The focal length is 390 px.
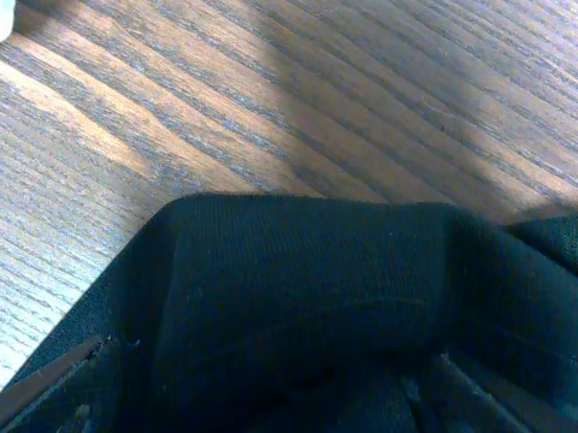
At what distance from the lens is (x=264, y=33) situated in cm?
13.4

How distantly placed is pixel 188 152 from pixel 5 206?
0.059m

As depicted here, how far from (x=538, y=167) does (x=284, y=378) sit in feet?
0.383

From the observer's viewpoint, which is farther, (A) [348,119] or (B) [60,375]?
(A) [348,119]

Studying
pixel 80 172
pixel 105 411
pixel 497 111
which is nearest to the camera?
pixel 105 411

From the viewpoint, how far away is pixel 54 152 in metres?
0.120

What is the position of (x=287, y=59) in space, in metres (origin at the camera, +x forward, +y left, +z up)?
(0.134, 0.001, 0.054)

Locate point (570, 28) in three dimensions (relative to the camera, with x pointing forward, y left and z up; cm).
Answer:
(15.3, -10.6, 7.1)

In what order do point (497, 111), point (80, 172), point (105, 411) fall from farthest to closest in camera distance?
1. point (497, 111)
2. point (80, 172)
3. point (105, 411)

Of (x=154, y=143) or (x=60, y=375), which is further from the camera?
(x=154, y=143)

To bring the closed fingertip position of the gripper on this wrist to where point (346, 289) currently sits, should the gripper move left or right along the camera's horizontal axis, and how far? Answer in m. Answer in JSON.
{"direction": "right", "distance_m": 0.022}

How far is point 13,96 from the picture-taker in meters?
0.119

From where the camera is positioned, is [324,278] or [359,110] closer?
[324,278]

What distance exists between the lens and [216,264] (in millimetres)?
111

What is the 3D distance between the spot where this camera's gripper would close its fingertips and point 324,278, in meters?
0.026

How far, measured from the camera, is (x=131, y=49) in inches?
4.97

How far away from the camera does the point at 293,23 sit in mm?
136

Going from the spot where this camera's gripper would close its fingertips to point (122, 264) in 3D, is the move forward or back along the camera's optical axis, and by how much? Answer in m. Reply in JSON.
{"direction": "forward", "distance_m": 0.021}

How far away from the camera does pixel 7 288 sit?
0.374ft

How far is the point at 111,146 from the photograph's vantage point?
0.123 meters

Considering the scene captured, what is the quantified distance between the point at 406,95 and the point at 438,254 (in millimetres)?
61

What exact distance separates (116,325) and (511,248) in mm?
114

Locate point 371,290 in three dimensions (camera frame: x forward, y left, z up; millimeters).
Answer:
(105, -22, -20)

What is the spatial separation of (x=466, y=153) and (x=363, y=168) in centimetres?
3.8

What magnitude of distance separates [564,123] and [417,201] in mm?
65

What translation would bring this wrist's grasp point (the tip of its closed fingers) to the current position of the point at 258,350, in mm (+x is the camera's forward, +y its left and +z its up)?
(10, 2, -3)

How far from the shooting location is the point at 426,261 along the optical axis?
10.8 cm
